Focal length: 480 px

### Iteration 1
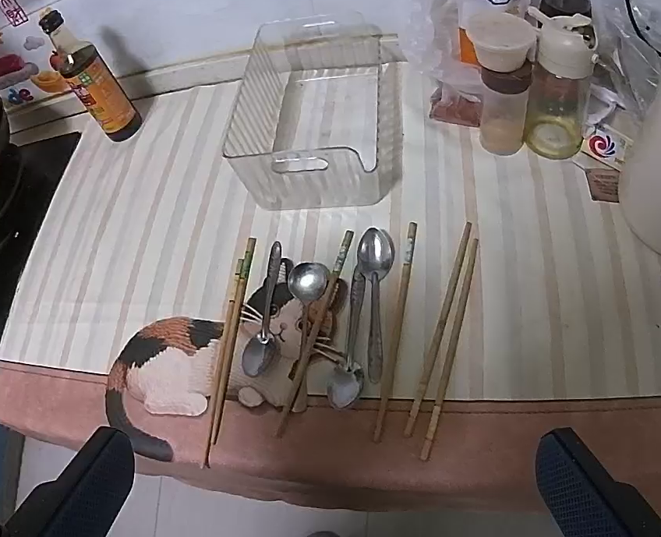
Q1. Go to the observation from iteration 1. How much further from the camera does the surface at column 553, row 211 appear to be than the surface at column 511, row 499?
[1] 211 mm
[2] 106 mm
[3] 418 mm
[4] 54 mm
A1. 2

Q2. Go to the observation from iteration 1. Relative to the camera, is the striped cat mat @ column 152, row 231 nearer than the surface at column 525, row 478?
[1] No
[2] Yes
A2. 1


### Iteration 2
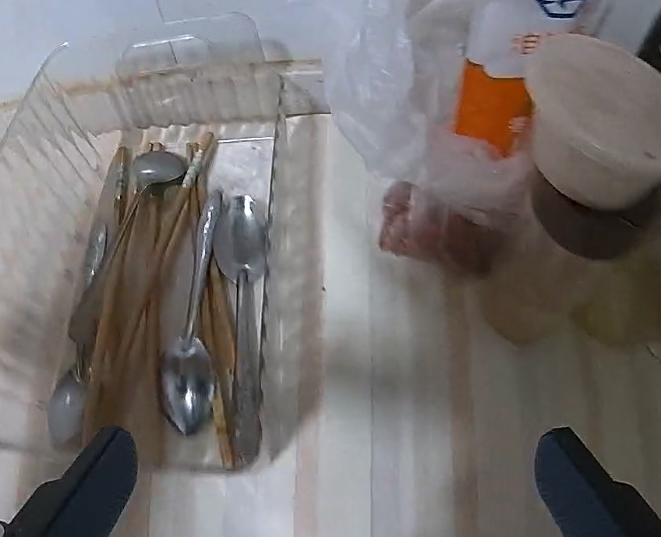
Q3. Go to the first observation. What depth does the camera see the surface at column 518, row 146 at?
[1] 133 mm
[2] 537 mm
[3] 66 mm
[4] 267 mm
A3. 2

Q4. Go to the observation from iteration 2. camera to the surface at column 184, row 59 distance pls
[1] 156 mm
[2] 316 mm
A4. 2

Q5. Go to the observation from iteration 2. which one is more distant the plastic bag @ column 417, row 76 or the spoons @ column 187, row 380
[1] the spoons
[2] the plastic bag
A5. 1

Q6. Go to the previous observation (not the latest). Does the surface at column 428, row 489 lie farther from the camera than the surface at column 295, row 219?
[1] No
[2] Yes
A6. 1

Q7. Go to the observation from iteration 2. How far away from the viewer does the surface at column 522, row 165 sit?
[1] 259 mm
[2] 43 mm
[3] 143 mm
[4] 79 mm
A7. 1

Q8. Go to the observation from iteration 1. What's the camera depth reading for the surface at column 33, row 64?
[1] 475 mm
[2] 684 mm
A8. 2

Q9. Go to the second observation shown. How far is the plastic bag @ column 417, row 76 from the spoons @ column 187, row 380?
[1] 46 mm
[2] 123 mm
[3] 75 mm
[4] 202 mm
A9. 4

